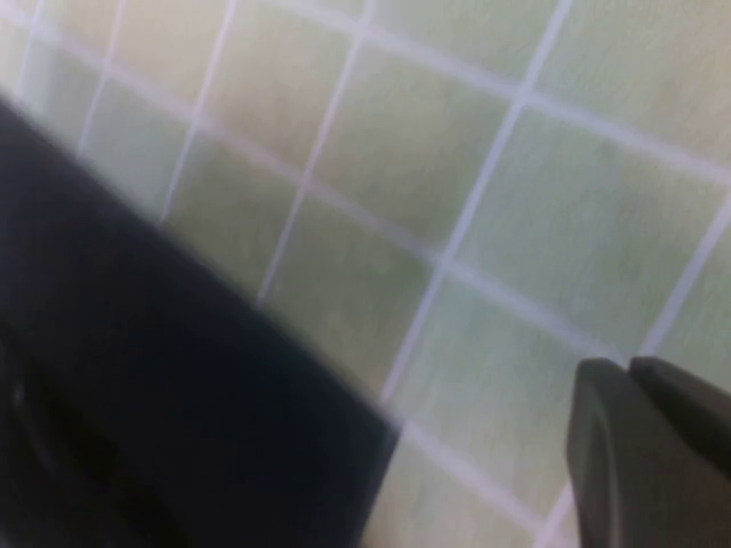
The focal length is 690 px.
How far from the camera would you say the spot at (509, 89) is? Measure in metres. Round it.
0.16
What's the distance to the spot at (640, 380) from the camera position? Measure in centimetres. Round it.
11
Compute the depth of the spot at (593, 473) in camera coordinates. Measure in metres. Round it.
0.11
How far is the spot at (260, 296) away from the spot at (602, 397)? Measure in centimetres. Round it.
12
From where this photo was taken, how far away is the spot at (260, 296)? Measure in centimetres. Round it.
20
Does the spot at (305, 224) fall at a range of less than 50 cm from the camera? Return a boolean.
True
